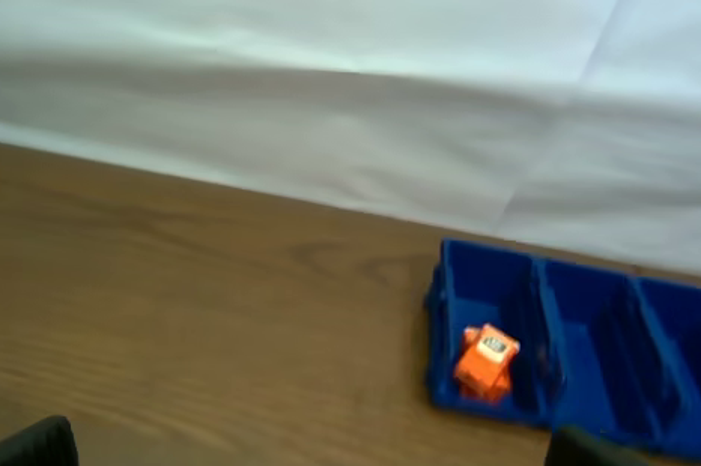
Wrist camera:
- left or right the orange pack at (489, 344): right
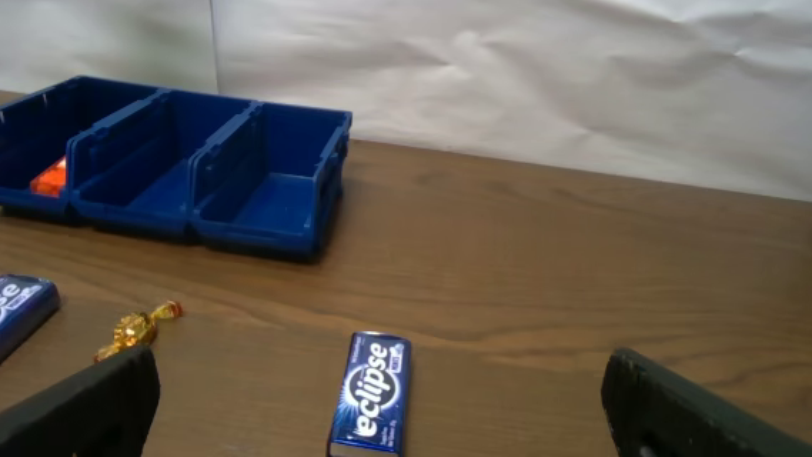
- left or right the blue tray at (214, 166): left
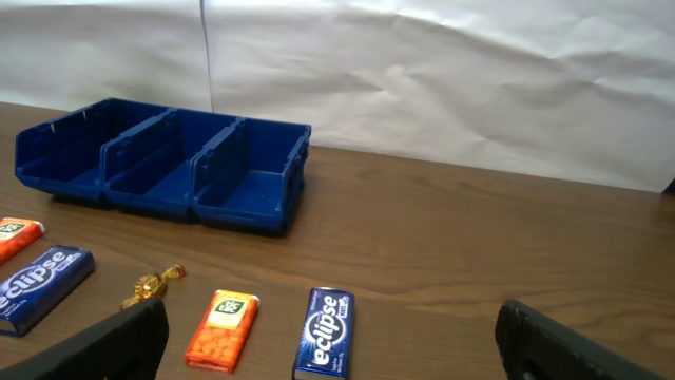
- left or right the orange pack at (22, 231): left
